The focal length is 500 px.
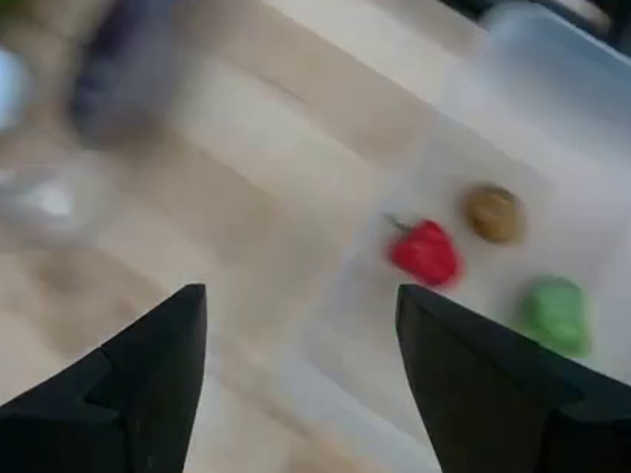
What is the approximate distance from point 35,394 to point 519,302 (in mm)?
240

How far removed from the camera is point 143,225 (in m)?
0.254

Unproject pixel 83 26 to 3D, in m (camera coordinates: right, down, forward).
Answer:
(-0.130, -0.117, 0.263)

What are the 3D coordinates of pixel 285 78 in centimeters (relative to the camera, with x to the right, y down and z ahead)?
(-1.6, -8.5, 26.6)

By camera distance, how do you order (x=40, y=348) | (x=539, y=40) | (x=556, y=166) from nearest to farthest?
(x=539, y=40) → (x=40, y=348) → (x=556, y=166)

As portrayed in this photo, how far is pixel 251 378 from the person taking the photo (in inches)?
9.77

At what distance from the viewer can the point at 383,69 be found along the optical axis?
26.8 centimetres

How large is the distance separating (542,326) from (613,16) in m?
0.154

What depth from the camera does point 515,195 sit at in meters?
0.263

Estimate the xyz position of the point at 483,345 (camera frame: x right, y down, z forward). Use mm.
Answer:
(26, 17, 81)

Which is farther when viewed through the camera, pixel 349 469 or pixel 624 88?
pixel 349 469

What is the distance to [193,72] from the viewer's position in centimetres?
26.4

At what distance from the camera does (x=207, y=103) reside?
0.262 meters

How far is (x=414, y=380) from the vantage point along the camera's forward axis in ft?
0.353

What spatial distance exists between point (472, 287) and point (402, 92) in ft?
0.351

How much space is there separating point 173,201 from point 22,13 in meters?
0.142

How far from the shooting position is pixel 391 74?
0.880 feet

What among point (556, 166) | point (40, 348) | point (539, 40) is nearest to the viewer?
point (539, 40)

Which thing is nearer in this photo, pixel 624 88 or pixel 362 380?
pixel 624 88

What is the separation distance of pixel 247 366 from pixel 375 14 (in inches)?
7.84

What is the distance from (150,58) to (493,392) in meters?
0.211

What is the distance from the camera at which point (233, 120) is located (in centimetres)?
26.2

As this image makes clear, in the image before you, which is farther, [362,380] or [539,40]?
[362,380]
